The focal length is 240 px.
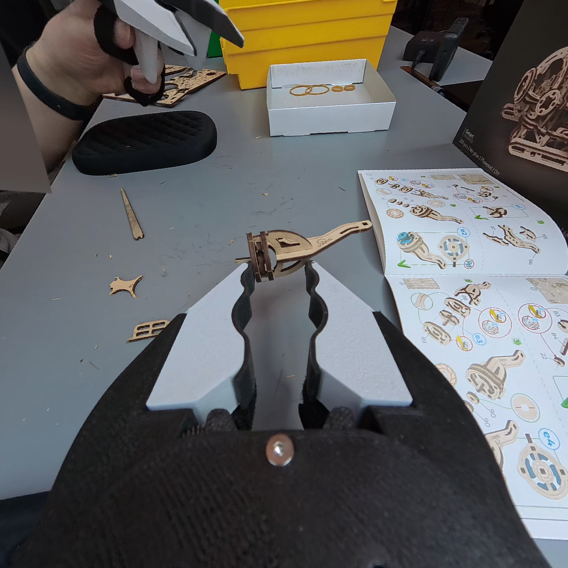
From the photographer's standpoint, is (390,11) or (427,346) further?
(390,11)

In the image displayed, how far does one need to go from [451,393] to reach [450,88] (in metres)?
0.549

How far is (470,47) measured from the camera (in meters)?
2.367

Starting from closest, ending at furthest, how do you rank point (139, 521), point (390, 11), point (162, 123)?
1. point (139, 521)
2. point (162, 123)
3. point (390, 11)

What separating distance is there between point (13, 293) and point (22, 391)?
3.87 inches

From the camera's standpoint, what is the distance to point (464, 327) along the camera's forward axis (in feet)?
0.536

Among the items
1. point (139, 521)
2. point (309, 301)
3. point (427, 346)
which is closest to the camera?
point (139, 521)

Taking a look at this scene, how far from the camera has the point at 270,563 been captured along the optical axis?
3.7 cm

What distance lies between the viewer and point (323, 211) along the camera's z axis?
24.8 centimetres

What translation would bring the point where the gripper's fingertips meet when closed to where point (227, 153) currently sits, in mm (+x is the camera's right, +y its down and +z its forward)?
(-74, -162, 168)

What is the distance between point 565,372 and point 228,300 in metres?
0.207

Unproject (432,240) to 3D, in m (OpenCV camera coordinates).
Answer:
(0.123, -0.036, 0.197)

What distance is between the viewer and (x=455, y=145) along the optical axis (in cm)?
30.5

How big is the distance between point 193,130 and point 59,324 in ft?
0.919

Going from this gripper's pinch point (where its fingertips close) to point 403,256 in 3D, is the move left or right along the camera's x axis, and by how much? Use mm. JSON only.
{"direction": "right", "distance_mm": 100}

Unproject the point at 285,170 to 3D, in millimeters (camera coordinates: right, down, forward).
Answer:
(2, -139, 292)

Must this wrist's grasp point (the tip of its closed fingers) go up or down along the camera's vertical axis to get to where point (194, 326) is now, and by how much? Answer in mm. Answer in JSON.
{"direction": "down", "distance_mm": 29}

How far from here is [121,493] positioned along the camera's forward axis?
0.145 feet

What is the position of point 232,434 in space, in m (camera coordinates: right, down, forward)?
(-0.011, 0.033, 0.053)

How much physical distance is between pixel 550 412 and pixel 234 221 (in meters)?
0.269

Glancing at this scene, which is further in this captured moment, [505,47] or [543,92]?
[505,47]

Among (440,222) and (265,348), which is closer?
(265,348)

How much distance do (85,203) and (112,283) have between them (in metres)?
0.141

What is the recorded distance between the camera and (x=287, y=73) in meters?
0.422

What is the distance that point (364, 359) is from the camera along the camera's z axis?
7.5 centimetres

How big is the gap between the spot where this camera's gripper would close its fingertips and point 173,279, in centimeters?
10.9

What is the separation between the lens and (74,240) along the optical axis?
0.788ft
